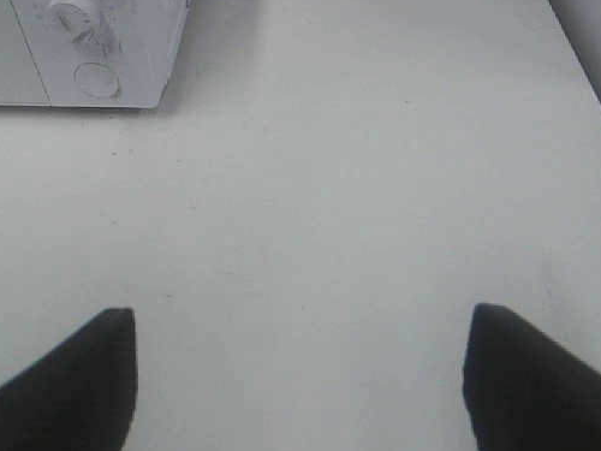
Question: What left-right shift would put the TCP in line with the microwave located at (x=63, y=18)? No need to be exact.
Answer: Left by 0.17 metres

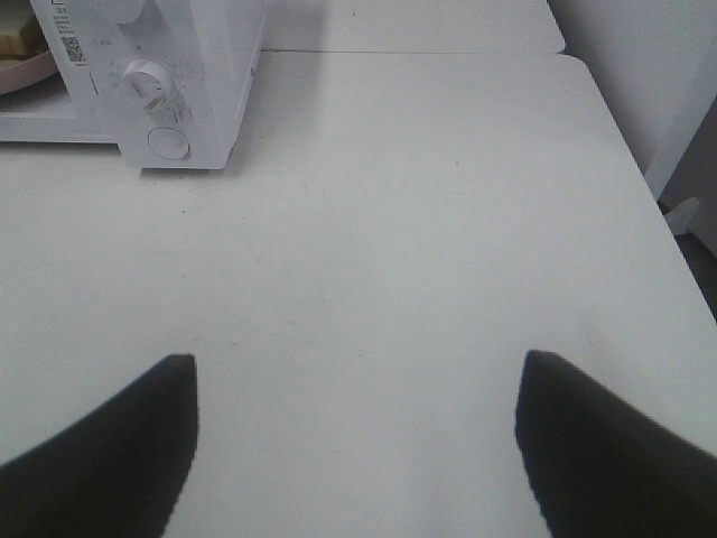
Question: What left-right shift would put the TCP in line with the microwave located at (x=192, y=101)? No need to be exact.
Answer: Left by 0.13 metres

